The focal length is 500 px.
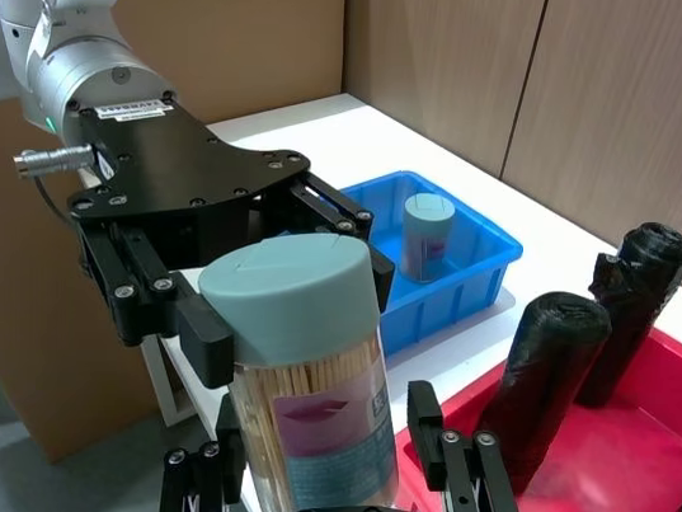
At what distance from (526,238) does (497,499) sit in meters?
0.52

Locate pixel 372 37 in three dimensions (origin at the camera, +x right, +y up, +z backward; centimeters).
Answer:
(5.2, 36.1, -82.0)

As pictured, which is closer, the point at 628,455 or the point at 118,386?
the point at 628,455

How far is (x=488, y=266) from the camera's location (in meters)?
0.45

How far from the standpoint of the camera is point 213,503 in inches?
5.16

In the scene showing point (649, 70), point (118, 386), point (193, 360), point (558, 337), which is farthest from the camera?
point (118, 386)

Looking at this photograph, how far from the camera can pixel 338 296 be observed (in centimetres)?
12.7

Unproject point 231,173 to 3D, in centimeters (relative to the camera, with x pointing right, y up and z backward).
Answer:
(-4.0, 3.0, -18.0)

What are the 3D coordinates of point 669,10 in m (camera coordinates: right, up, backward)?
(0.308, 0.230, -0.477)

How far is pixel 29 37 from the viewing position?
0.831ft

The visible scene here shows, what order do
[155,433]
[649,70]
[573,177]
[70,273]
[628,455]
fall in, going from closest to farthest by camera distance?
1. [628,455]
2. [649,70]
3. [573,177]
4. [70,273]
5. [155,433]

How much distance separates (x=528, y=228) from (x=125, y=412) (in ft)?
2.88

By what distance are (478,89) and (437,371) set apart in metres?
0.42

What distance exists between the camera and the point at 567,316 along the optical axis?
0.894 ft

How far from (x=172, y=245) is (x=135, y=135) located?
0.06 meters

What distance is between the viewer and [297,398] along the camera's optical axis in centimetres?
13.0

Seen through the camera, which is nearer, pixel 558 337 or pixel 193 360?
pixel 193 360

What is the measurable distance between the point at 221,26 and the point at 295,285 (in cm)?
72.1

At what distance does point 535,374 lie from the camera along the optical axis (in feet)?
0.95

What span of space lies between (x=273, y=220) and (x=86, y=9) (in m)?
0.14

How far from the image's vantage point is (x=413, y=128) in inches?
32.39

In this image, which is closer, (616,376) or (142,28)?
(616,376)

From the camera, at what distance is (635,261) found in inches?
13.52
